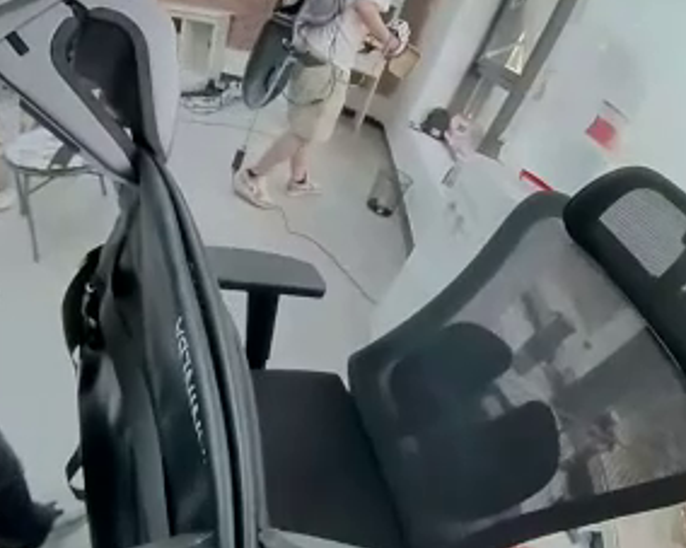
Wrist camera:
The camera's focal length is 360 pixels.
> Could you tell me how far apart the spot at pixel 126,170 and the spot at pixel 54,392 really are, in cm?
Estimated: 115.2 cm.
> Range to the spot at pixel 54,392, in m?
That's 0.881 m.
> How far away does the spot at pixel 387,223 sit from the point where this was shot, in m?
Depth: 2.501 m.
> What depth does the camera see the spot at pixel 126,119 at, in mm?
Somewhere near 179 mm.
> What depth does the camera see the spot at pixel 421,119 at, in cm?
I'd say 320.6 cm.
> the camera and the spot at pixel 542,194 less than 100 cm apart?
Yes.
